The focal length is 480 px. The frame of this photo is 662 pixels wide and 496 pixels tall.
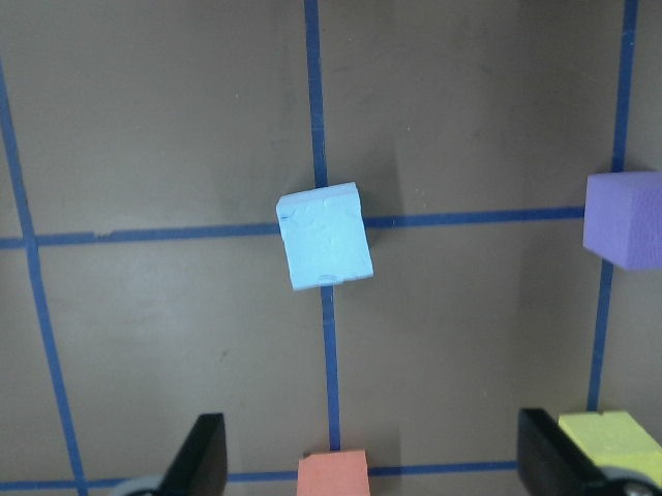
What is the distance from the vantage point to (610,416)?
0.434m

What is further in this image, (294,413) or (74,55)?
(294,413)

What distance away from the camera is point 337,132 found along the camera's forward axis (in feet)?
1.240

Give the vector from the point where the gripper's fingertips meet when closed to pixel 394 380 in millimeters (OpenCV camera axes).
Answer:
(44, 62, 274)

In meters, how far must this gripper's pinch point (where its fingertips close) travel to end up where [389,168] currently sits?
0.258

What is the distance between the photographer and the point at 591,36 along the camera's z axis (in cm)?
36.0

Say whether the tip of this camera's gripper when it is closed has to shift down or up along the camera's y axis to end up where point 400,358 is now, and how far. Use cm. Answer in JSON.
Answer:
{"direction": "down", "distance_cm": 4.0}

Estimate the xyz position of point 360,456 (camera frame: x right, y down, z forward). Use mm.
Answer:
(25, 191, 442)

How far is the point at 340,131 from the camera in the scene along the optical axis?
1.239 feet

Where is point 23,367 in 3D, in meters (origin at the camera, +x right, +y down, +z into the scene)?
(-0.278, 0.107, 0.429)

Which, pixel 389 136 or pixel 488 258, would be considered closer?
pixel 389 136

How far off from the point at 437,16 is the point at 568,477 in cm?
33.3

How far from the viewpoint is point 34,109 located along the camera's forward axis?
1.221 feet

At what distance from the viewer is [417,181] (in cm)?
38.8

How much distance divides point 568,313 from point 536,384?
0.072 m

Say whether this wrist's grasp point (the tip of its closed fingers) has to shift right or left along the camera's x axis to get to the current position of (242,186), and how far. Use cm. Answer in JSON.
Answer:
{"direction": "left", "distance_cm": 8.5}

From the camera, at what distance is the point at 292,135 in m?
0.378

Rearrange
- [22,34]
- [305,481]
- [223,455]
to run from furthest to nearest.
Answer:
[305,481] > [22,34] > [223,455]

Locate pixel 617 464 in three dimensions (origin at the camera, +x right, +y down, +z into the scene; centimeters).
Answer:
(22.9, 17.5, 38.6)

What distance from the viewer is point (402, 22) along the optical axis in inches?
14.07

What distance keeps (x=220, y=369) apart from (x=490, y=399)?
246 mm

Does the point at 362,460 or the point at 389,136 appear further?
the point at 362,460

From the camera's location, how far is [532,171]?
0.386 meters

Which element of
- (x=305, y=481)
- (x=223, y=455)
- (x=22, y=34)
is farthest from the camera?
(x=305, y=481)

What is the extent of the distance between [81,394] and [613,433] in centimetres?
47.2

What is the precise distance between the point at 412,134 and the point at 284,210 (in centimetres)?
12.2

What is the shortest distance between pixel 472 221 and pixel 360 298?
0.113m
